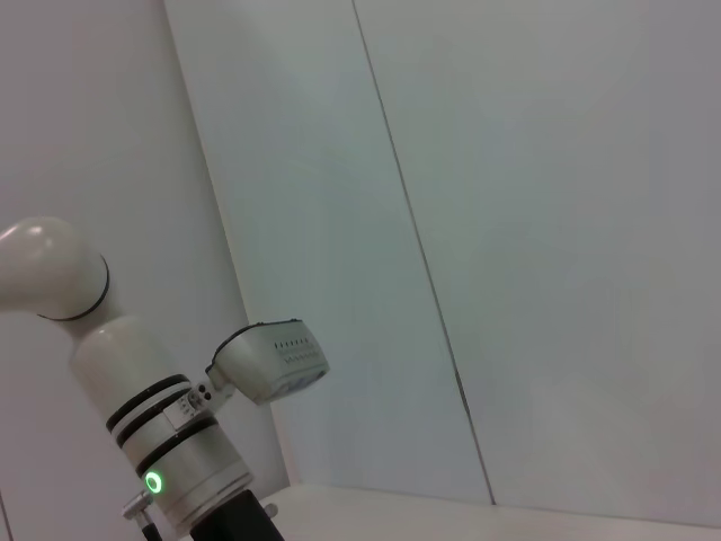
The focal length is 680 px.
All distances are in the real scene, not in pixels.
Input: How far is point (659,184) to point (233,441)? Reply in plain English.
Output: I'd say 73.0 centimetres.
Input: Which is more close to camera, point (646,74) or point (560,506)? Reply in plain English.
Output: It's point (646,74).
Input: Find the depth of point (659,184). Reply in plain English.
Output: About 56.2 centimetres from the camera.
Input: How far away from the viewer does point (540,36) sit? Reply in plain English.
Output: Depth: 62.1 centimetres.
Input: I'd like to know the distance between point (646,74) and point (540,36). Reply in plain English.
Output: 10.9 centimetres or so.
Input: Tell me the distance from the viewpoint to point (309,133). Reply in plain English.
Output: 90.1 centimetres from the camera.
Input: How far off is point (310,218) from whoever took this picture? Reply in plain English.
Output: Maybe 93.0 centimetres.
